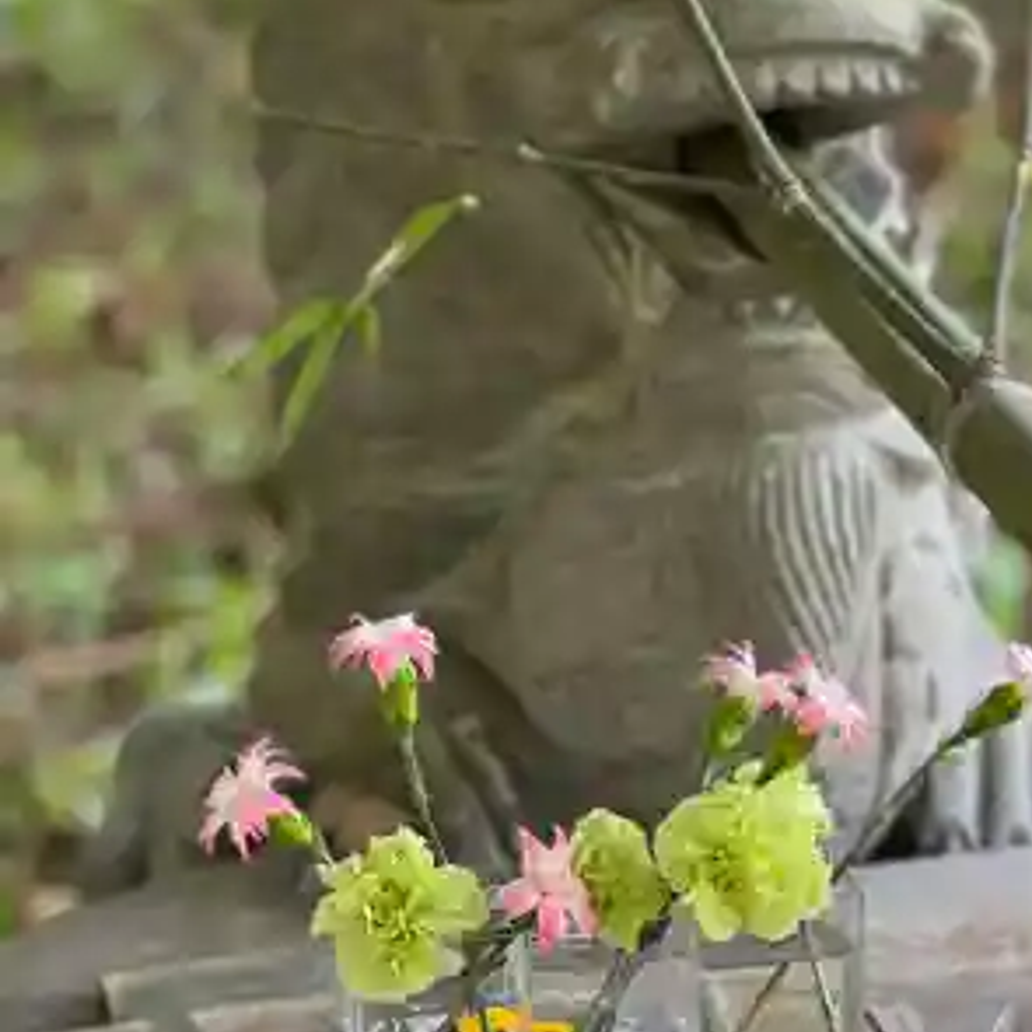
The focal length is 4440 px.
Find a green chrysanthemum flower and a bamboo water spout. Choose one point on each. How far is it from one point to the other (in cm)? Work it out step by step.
Green chrysanthemum flower: pixel (397, 918), depth ~ 142.5 cm
Bamboo water spout: pixel (991, 414), depth ~ 153.7 cm
Difference in the image plane ~ 25.8 cm
Depth difference = 153.7 - 142.5 = 11.2 cm
Total distance = sqrt(difference in the image plane**2 + depth difference**2) = sqrt(25.8**2 + 11.2**2) = 28.1 cm
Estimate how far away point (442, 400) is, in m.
1.857
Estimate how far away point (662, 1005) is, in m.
1.541
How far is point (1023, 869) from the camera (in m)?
1.861
